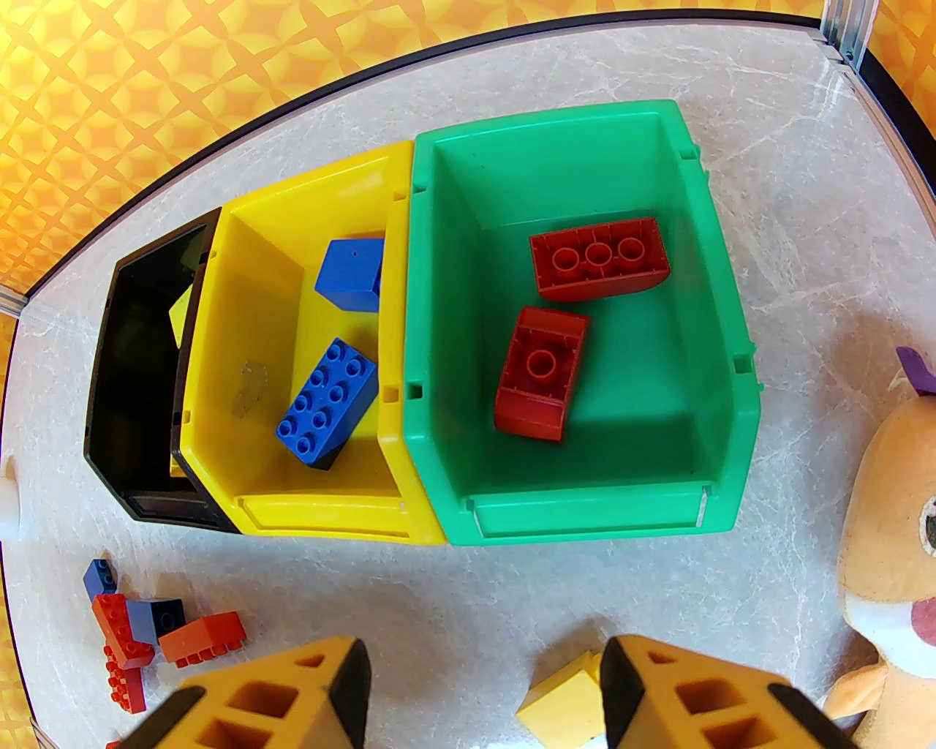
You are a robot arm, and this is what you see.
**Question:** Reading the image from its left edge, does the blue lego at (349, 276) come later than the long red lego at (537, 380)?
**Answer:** no

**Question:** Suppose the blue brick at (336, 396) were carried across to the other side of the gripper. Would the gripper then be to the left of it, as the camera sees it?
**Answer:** yes

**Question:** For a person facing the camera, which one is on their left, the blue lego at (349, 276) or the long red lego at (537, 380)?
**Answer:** the long red lego

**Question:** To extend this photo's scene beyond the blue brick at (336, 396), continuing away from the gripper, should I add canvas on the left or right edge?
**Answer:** left

